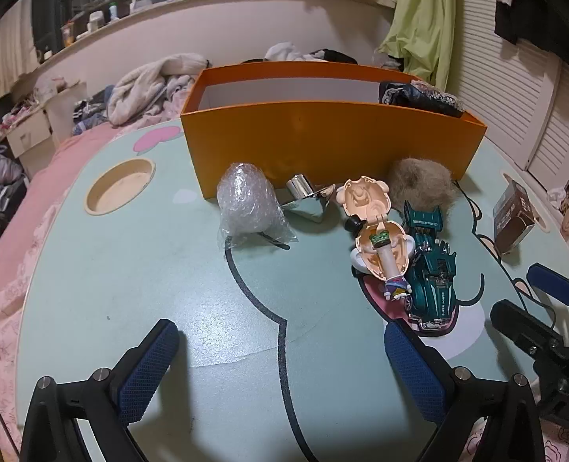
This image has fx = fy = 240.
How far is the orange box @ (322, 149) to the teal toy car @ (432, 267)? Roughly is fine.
~94 millimetres

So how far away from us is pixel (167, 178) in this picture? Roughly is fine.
~187 millimetres

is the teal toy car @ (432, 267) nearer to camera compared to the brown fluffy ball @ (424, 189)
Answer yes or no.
yes

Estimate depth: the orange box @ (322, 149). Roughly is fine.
~144 millimetres

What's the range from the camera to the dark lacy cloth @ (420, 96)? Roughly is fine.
~134 millimetres

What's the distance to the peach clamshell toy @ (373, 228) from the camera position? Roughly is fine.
~124 millimetres

